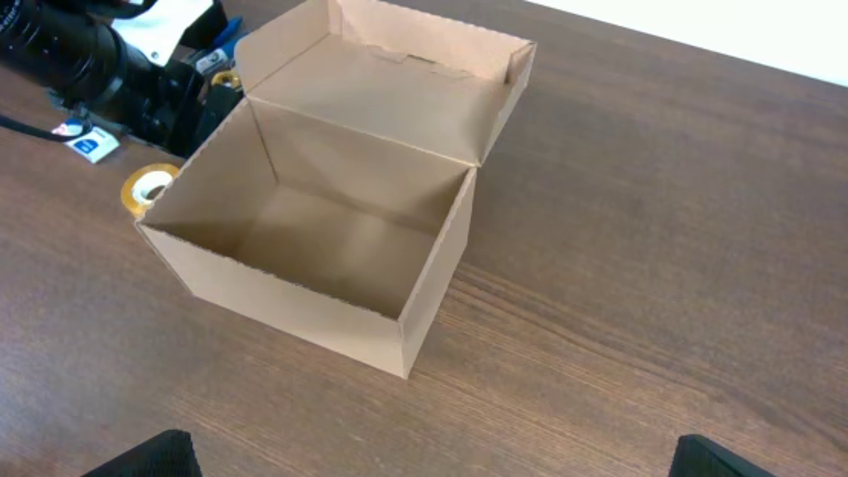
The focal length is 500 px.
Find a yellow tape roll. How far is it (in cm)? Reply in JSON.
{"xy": [145, 184], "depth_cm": 44.8}
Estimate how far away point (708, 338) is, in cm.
39.6
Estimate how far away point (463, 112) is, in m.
0.395
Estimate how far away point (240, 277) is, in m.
0.323
